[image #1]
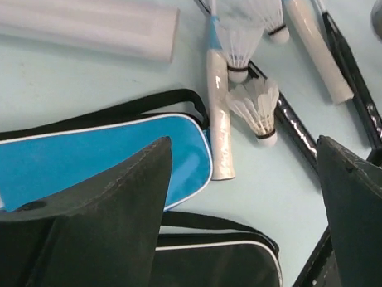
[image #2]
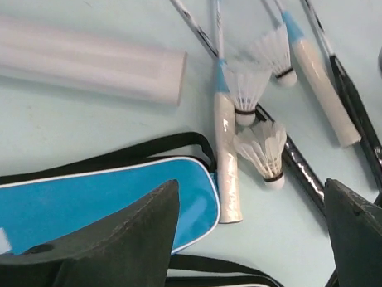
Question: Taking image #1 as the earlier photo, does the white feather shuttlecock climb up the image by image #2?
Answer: No

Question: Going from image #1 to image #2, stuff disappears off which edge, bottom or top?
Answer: Bottom

